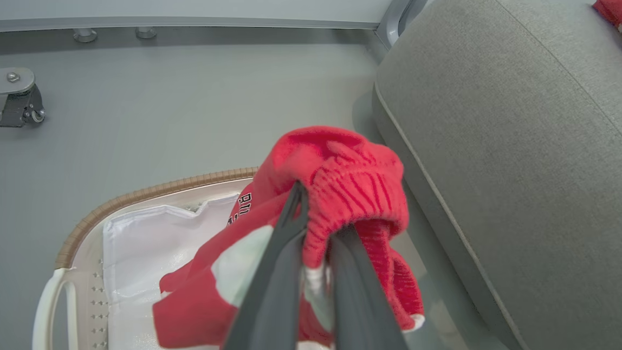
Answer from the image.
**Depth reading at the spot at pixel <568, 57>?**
279 millimeters

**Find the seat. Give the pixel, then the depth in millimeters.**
<501, 121>, 314 millimeters

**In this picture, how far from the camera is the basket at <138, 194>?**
249 millimeters

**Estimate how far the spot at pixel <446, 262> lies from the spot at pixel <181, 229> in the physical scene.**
461 millimeters

